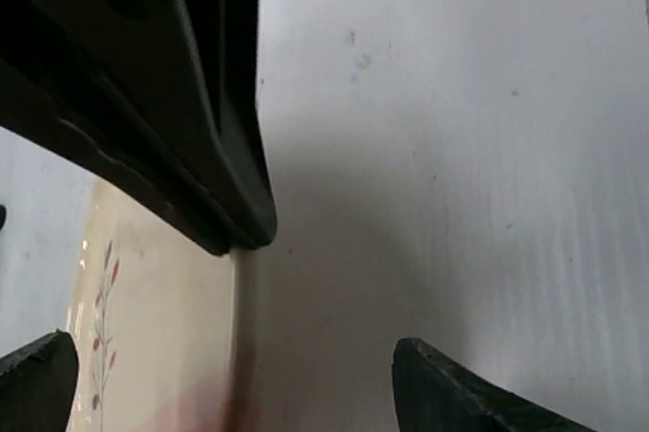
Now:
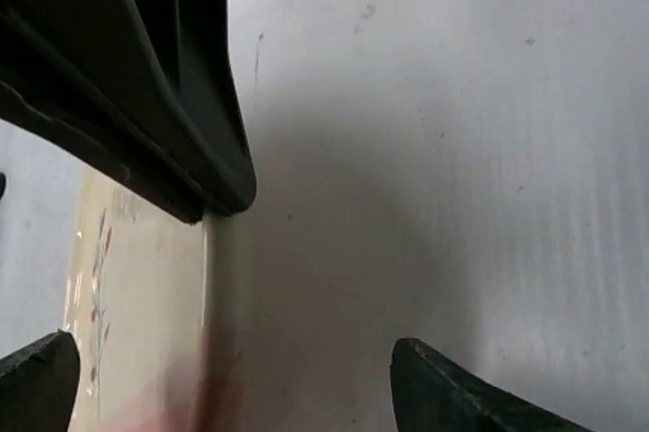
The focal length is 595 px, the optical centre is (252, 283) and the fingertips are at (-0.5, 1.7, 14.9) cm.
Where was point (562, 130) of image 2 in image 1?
[545, 173]
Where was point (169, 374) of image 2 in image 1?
[184, 399]
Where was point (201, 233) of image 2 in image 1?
[228, 264]
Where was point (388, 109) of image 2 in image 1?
[384, 149]
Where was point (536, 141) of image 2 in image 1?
[522, 182]
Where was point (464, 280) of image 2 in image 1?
[457, 308]
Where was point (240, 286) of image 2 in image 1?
[258, 310]
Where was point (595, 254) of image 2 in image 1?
[578, 287]
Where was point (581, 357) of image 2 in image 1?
[568, 383]
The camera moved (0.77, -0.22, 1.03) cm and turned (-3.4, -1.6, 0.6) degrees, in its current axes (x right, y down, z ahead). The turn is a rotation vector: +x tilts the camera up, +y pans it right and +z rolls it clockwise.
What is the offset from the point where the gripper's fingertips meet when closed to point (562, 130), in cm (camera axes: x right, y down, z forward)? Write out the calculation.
Same point in image 1: (545, 173)
Lens distortion: small
Without the rotation = (545, 173) rotated by (3.4, 1.6, -0.6) degrees = (569, 131)
Shift in x = 569 − 562 = 7 px, too small to triangulate
Estimated depth ≈ 17.6 cm
Right of the camera = (x − centre x) × depth ÷ focal length = (562 − 252) × 17.6 ÷ 595 = 9.2 cm
Down from the camera = (y − centre y) × depth ÷ focal length = (130 − 283) × 17.6 ÷ 595 = -4.5 cm
Offset = (right, down, depth) − fingertips = (9.2, -4.5, 17.6) − (-0.5, 1.7, 14.9) = (9.7, -6.2, 2.7) cm
If I closed now, would that point be between the fingertips? no
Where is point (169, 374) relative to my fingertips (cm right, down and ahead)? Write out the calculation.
Same point in image 1: (184, 399)
Lens distortion: small
Without the rotation = (184, 399) rotated by (3.4, 1.6, -0.6) degrees = (202, 363)
Shift in x = 202 − 169 = 33 px
Pixels from centre = 202 − 252 = -50 px
Depth = (focal length × move right − pixels from centre × move ahead) ÷ shift = (595 × 0.77 − (-50) × 1.03) ÷ 33 = (458.15 − (-51.5)) ÷ 33 = 509.65 ÷ 33 = 15.4 cm
Right of the camera = (x − centre x) × depth ÷ focal length = (169 − 252) × 15.4 ÷ 595 = -2.1 cm
Down from the camera = (y − centre y) × depth ÷ focal length = (374 − 283) × 15.4 ÷ 595 = 2.4 cm
Offset = (right, down, depth) − fingertips = (-2.1, 2.4, 15.4) − (-0.5, 1.7, 14.9) = (-1.6, 0.7, 0.5) cm
If I closed now, would that point be between the fingertips? yes
